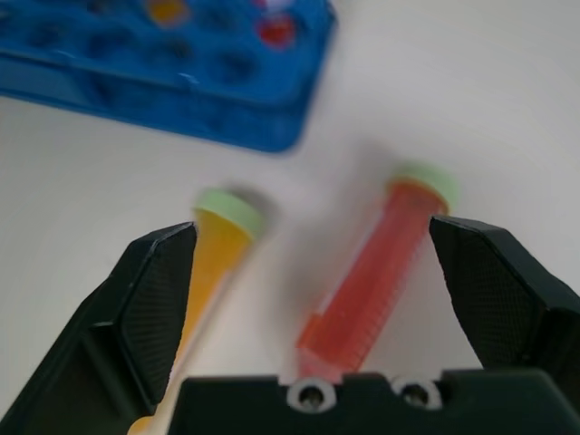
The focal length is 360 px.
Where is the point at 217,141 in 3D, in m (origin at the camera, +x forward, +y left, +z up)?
(0.216, 0.042, 0.045)

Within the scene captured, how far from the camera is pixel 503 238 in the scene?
0.076m

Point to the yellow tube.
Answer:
(204, 264)

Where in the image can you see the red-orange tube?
(377, 273)

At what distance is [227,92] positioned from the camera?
0.585ft

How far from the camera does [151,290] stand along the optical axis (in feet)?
0.235

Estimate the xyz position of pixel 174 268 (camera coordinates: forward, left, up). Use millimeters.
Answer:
(84, 26, -12)

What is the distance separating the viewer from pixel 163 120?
0.216 metres

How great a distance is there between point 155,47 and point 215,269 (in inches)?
4.97

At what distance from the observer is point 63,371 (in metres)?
0.054

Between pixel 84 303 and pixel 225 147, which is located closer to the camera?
pixel 84 303

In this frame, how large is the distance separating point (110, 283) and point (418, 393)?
5.7 cm

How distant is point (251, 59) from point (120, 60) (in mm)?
70

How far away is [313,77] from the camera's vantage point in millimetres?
217

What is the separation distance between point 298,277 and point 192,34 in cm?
14.4

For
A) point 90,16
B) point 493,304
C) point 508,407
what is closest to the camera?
point 508,407

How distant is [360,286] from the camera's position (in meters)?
0.152

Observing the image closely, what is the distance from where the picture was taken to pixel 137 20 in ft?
0.664
